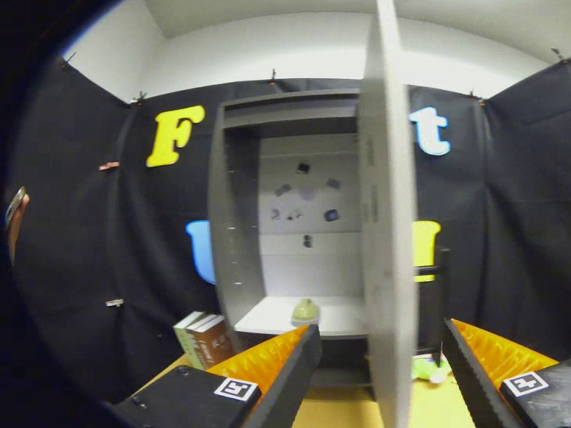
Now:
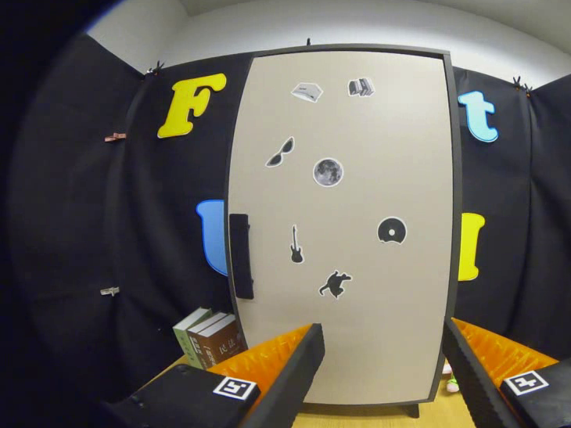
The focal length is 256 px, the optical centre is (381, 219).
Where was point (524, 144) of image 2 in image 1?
[478, 153]
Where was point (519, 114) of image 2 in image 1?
[473, 124]
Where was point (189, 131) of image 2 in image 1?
[175, 160]
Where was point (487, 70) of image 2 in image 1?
[442, 83]
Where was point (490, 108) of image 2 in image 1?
[442, 122]
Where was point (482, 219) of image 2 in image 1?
[437, 225]
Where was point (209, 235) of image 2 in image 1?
[198, 251]
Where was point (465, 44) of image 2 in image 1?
[426, 57]
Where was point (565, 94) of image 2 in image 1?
[515, 101]
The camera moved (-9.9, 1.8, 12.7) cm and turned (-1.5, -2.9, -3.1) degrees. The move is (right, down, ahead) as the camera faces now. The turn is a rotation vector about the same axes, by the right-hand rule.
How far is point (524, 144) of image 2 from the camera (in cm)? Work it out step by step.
In image 1: (478, 153)
Lens distortion: too large to triangulate
Depth by eye ~ 99.3 cm
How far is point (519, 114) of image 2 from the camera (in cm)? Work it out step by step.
In image 1: (473, 124)
Lens distortion: too large to triangulate
Depth by eye ~ 98.6 cm
